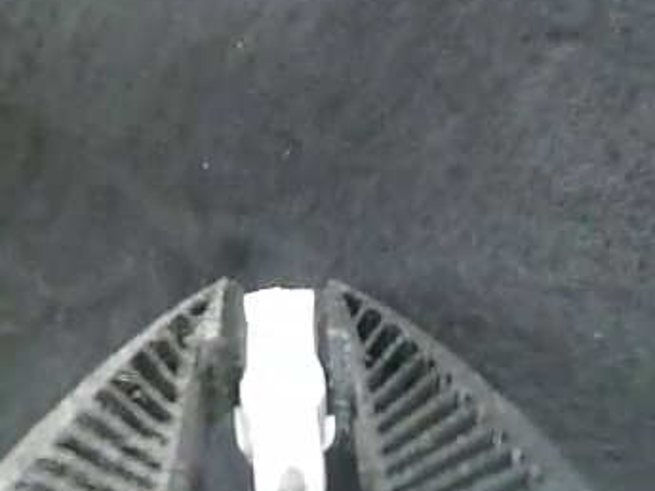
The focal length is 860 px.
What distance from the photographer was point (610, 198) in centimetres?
13.6

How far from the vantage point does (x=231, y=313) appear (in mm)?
121

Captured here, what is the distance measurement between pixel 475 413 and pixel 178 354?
0.125 ft

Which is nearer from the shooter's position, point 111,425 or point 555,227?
point 111,425

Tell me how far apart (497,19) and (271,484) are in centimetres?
8.0

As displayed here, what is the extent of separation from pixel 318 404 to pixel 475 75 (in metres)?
0.059

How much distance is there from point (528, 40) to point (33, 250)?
0.086 m

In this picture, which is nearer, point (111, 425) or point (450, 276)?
point (111, 425)

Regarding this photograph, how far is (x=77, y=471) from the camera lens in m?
0.092

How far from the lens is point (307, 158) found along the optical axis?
0.453 feet

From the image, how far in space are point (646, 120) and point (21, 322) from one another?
0.342 feet

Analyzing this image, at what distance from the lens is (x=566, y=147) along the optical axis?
0.449 ft

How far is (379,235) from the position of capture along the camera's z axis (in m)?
0.137

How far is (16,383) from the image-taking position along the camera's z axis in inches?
5.43

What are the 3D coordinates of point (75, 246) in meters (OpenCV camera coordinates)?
(-0.040, 0.000, 0.139)

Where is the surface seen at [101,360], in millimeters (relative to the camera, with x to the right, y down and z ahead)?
(-35, 18, 137)

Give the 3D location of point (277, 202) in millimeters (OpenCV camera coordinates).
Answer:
(-8, -7, 138)

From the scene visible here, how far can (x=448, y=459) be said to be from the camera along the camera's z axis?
0.312 ft

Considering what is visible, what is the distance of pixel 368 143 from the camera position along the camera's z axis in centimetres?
13.8
